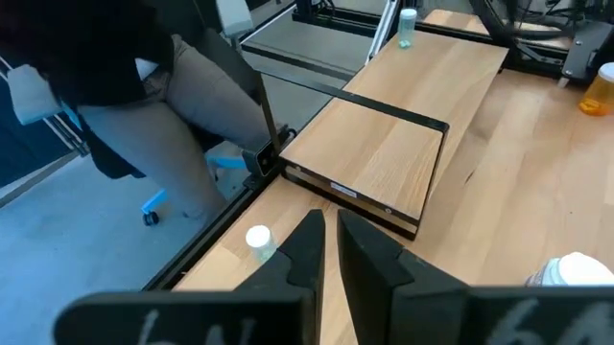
how much do we shift the wrist sideways to center the fingers on the white bottle @ (574, 269)
Report lengths in mm. Use a full sentence. The left/right displacement of the white bottle @ (574, 269) relative to the tool tip is 205 mm right.
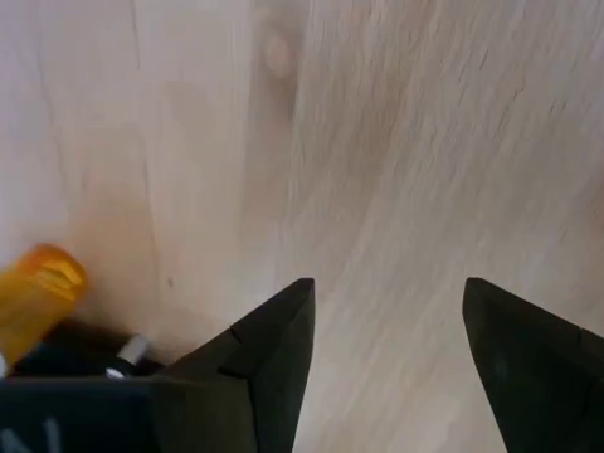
how much do we shift the wrist sideways to center the fingers on the orange bottle @ (8, 308)
Report lengths in mm. Use a full sentence. The left/right displacement of the orange bottle @ (8, 308) relative to the tool tip is 180 mm left.
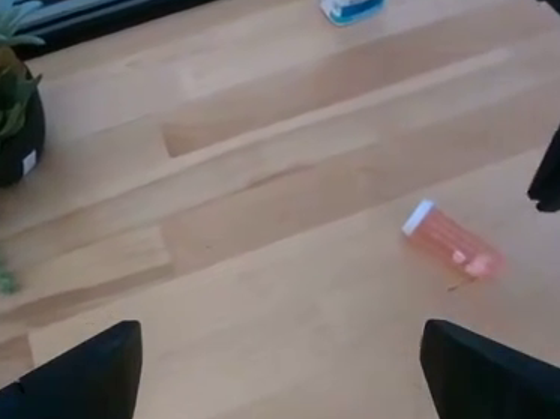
how much do we shift the wrist sideways to center the fingers on the pink-orange bottle
Report lengths in mm. Use a full sentence. The left/right displacement of the pink-orange bottle relative to the tool tip is 126 mm right.
